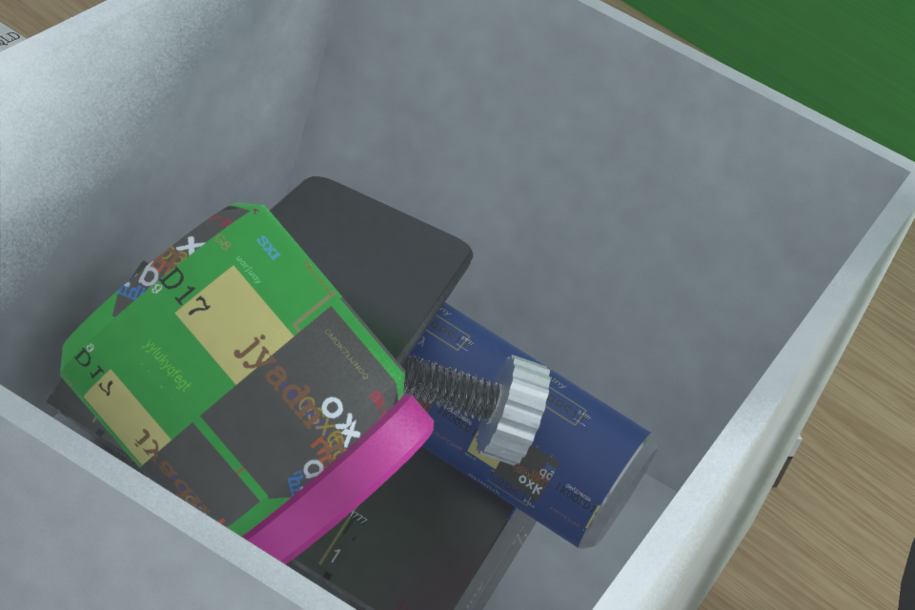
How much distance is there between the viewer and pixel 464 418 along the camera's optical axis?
68.4cm

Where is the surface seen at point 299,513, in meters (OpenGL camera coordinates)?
(-0.047, -0.062, -0.532)

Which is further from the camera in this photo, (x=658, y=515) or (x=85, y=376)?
(x=658, y=515)

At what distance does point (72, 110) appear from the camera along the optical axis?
694mm

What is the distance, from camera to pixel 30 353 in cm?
76.8

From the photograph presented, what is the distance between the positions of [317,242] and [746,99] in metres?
0.22

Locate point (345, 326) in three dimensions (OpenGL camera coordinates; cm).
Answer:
(-3.4, -0.7, -55.0)

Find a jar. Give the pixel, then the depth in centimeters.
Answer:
(247, 383), 52.6 centimeters

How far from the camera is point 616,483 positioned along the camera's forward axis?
671mm

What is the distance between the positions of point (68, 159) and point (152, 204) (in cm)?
9.3

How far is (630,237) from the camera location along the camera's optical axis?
0.85 m

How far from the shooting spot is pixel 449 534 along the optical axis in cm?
71.9

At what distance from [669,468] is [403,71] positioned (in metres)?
0.24

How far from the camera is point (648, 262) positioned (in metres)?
0.85

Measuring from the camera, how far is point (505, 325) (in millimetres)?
907

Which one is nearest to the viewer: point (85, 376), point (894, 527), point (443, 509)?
point (85, 376)

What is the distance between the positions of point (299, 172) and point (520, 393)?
31.8cm

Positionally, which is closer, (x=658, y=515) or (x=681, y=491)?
(x=681, y=491)
